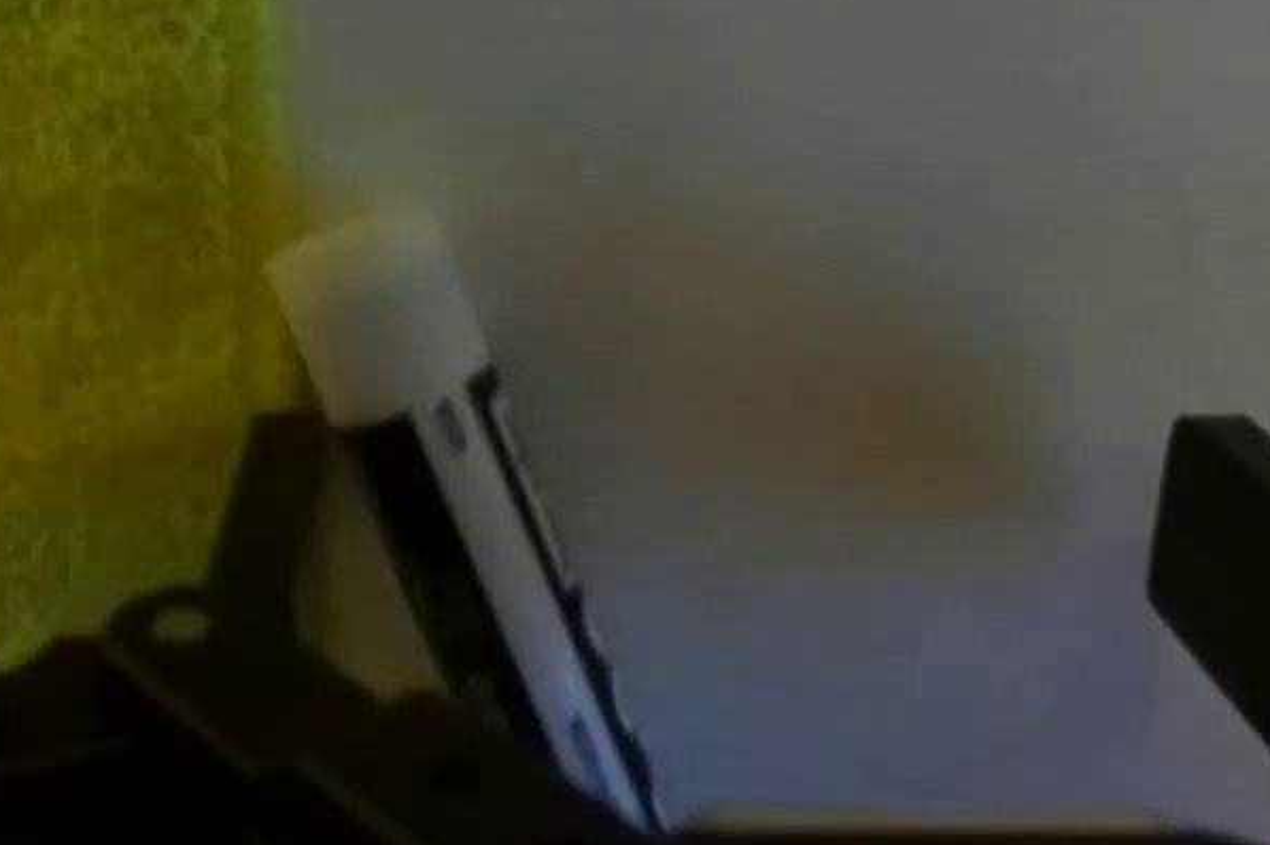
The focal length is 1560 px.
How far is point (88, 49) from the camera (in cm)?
16.5
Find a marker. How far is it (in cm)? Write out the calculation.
Position in the image: (385, 321)
Opposite edges: (397, 568), (544, 511)
Size in pixels = √((544 − 397)² + (568 − 511)²) = 158 px
True size ≈ 1.7 cm
Distance from the camera = focal length × true size / size in pixels = 1560 × 1.7 / 158 = 16.8 cm
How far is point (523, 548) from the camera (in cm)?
16.4
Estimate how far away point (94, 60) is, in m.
0.165
